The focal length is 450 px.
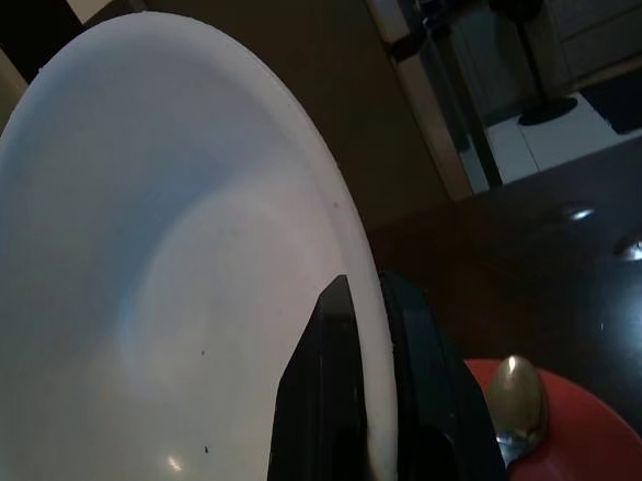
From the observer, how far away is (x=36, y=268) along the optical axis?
0.467ft

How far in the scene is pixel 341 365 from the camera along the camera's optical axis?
6.8cm

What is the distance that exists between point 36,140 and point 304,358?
107mm

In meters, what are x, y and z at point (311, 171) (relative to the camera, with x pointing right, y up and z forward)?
(-0.002, 0.011, 0.069)

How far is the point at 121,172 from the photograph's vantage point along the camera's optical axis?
13.4 cm

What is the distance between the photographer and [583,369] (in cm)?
28.3

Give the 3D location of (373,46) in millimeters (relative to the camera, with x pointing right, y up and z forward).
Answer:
(111, 417, 939)

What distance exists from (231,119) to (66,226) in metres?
0.072

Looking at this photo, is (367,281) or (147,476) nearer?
(367,281)

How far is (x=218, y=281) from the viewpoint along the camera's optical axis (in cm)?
13.6

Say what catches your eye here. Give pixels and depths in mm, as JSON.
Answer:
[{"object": "white plate", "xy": [162, 270], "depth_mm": 146}]

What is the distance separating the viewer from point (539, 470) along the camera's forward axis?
232mm

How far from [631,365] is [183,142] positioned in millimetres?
284

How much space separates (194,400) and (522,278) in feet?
1.104

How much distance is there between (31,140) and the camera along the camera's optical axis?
0.408 feet

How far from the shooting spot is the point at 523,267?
0.407 meters

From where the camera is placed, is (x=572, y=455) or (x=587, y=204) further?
(x=587, y=204)

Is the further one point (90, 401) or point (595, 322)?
point (595, 322)
